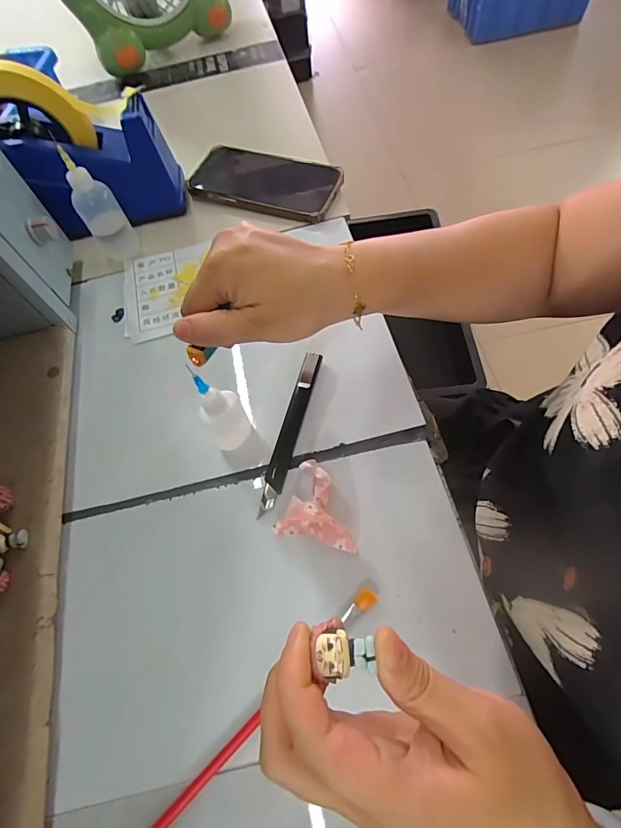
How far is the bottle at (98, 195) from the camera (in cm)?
39.9
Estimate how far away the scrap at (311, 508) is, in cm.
29.6
